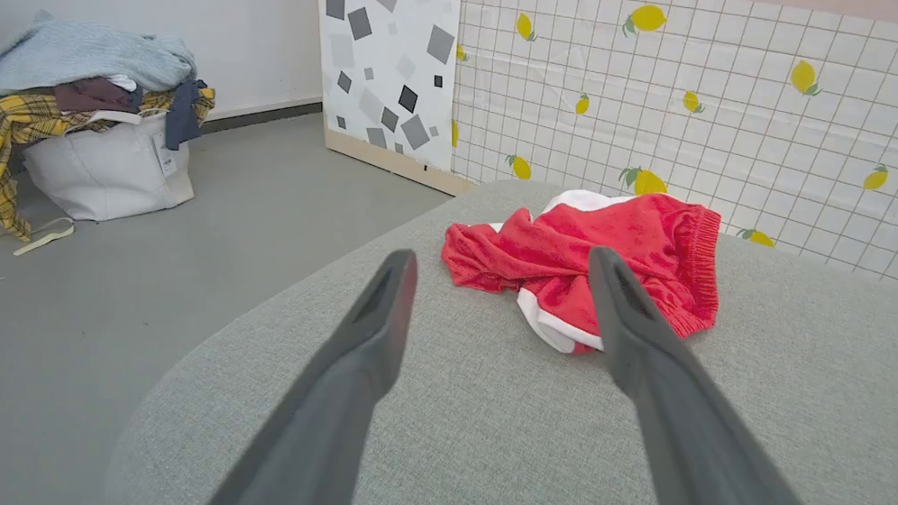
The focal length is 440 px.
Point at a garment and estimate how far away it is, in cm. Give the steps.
Position in the image: (522, 254)
Edge pixels: (448, 267), (715, 275)
Span in pixels = √((715 - 448)² + (275 - 267)²) = 267 px
Real span ≈ 20.3 cm
Distance from the camera = focal length · real span / span in pixels = 440 · 20.3 / 267 = 33.5 cm
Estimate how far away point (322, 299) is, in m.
0.351
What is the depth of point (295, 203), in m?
1.246
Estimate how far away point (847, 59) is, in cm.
74.2
